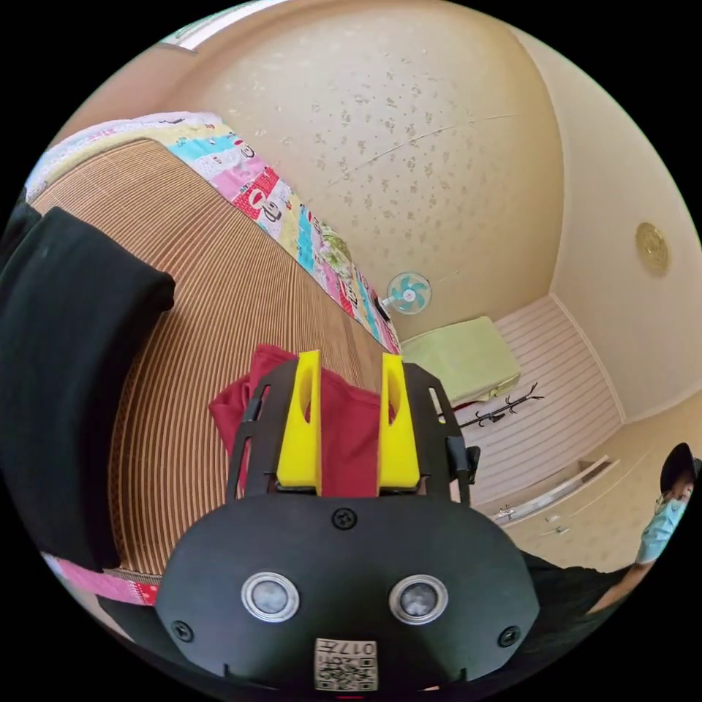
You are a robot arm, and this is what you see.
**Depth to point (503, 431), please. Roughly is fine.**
2.0 m

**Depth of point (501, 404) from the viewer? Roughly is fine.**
2.1 m

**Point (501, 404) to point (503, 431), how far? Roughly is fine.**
0.3 m

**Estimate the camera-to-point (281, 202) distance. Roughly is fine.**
0.8 m

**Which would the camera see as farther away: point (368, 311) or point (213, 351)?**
point (368, 311)

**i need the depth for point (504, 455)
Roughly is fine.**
1.9 m

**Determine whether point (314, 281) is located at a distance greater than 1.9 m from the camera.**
no

